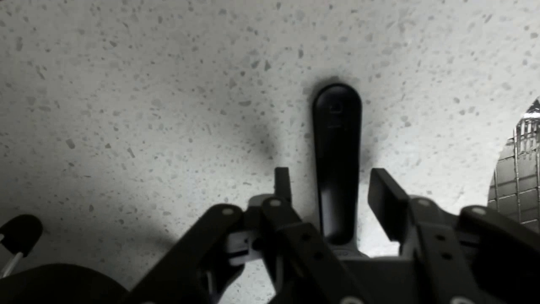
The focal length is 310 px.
The handle at (337,156) is roughly 2 centimeters across.
Tip to tip, the handle at (337,156) measures about 9 centimeters.
